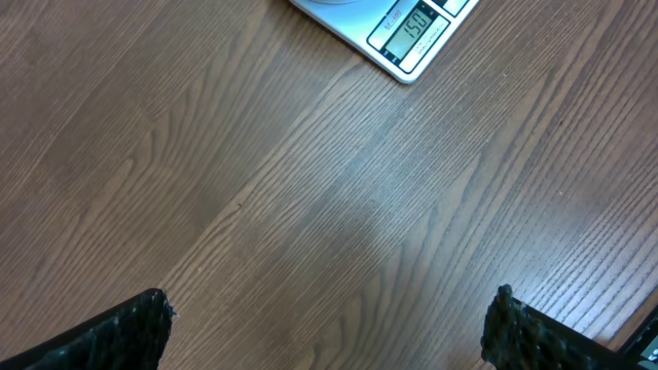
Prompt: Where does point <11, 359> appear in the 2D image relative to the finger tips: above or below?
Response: Below.

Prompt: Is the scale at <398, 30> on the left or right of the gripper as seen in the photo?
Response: Right.

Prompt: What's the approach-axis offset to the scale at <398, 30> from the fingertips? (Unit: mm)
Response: 292mm.

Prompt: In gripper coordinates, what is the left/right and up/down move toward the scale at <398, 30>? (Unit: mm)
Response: Right by 68mm and up by 66mm.

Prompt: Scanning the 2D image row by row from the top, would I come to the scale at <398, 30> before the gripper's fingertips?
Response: Yes.

